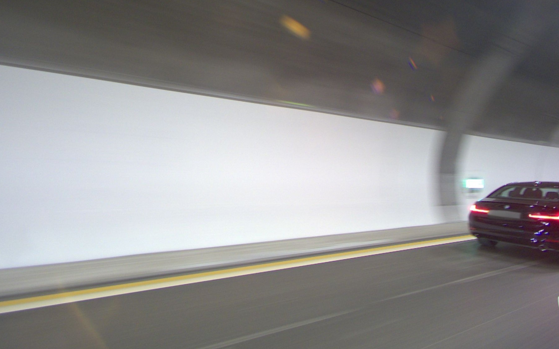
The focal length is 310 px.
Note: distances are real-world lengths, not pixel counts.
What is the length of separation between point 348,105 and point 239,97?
118 inches

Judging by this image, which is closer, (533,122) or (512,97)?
(512,97)

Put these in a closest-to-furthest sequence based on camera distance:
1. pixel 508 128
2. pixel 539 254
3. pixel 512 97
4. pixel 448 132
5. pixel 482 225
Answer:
pixel 539 254 → pixel 482 225 → pixel 448 132 → pixel 512 97 → pixel 508 128

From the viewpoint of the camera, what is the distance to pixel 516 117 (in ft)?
39.5

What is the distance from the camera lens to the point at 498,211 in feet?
16.7

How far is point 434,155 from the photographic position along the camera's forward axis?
10501mm

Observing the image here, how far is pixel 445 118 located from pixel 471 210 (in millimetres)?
5793

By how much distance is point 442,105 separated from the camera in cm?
976

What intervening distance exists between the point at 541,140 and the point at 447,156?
22.3ft

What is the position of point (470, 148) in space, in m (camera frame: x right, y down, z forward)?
(7.01, -0.94, 11.42)

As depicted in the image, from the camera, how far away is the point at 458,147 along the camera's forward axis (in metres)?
11.1

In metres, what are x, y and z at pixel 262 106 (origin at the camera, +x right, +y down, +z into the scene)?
(-0.37, -1.46, 6.87)

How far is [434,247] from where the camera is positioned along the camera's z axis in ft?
21.5

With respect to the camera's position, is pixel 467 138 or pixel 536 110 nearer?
pixel 467 138

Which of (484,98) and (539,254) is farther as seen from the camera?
(484,98)

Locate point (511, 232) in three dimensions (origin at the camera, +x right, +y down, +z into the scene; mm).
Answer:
(3692, 892, 4938)

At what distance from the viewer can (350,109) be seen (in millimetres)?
8178

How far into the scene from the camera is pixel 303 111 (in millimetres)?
7490

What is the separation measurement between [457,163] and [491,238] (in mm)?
6954

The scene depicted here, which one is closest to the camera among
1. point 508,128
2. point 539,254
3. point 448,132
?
point 539,254

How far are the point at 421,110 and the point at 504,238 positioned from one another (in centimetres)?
540

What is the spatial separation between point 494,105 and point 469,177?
100 inches

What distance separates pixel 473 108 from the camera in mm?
10519
